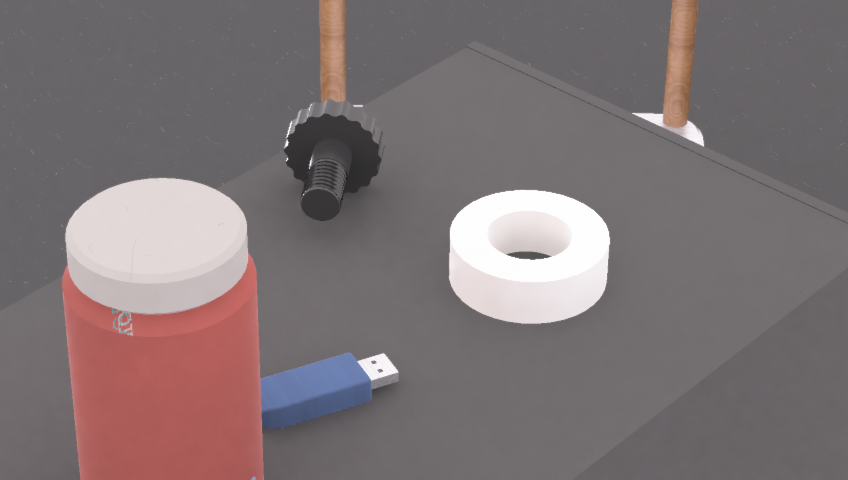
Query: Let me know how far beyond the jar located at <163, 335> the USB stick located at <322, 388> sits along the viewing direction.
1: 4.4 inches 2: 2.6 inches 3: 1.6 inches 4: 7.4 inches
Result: 1
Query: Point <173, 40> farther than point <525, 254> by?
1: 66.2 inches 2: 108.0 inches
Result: 2
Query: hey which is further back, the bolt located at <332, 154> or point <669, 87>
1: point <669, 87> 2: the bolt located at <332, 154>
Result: 1
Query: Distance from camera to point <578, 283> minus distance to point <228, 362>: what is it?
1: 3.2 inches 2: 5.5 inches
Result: 2
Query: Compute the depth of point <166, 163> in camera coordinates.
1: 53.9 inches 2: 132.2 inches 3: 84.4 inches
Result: 2
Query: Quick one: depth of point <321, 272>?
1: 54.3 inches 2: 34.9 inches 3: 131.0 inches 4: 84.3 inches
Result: 2
